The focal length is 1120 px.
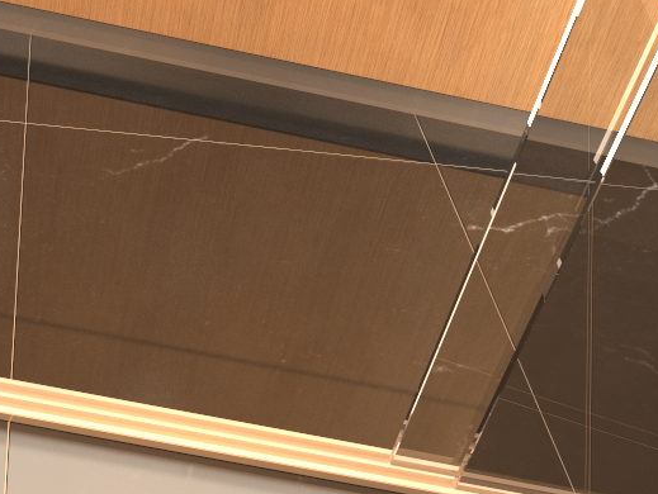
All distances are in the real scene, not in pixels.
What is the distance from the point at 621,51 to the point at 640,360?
520mm

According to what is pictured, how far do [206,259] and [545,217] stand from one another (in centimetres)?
88

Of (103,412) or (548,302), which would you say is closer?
(548,302)

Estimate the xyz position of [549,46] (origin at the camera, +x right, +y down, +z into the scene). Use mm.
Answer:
(537, -491, 2813)

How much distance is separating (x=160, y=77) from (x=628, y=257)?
60.4 inches

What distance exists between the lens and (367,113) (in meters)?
2.94

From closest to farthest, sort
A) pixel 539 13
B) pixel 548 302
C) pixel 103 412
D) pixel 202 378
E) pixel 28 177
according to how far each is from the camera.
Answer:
pixel 548 302 → pixel 103 412 → pixel 202 378 → pixel 28 177 → pixel 539 13

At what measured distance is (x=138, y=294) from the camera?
2.17 m

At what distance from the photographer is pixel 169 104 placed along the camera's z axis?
274cm

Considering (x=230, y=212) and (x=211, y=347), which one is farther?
(x=230, y=212)

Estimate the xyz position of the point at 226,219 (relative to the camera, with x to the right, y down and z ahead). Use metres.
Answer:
(-0.22, -0.06, 2.43)

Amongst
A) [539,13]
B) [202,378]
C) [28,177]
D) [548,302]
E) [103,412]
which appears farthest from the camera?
[539,13]

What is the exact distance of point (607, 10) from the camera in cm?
144

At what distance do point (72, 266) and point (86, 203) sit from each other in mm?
216

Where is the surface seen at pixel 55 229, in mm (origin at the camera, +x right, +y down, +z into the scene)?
(-558, -35, 2260)

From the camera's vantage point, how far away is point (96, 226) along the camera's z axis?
7.56 ft

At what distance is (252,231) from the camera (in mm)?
2418

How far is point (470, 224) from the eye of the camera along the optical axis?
264 centimetres

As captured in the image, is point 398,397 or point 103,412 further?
point 398,397

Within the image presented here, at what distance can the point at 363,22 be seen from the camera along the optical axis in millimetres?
2773

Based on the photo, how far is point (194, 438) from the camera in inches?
74.9

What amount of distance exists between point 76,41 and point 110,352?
3.72 ft

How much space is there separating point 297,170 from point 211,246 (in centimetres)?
39
